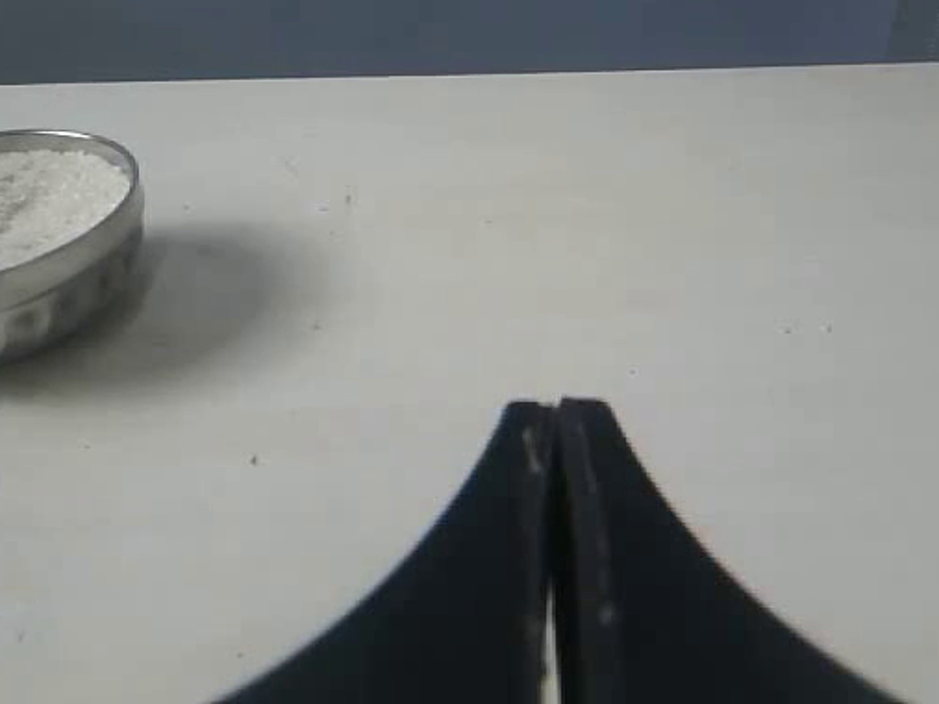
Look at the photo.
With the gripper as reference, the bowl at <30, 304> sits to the left.
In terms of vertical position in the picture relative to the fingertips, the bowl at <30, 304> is further up.
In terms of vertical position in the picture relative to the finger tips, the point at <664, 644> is further down.
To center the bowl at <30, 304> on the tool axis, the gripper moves 20.9 centimeters left and 8.8 centimeters down.
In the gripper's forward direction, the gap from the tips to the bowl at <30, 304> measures 23.3 centimeters.
